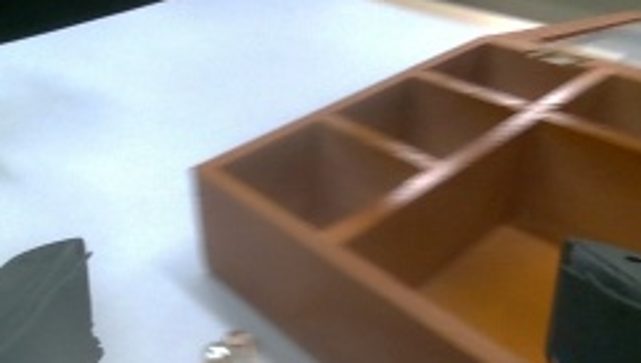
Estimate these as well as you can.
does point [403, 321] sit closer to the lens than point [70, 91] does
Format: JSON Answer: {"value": true}
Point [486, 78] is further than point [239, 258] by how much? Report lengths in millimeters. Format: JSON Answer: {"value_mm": 116}
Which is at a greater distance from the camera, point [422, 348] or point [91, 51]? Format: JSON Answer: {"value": "point [91, 51]"}
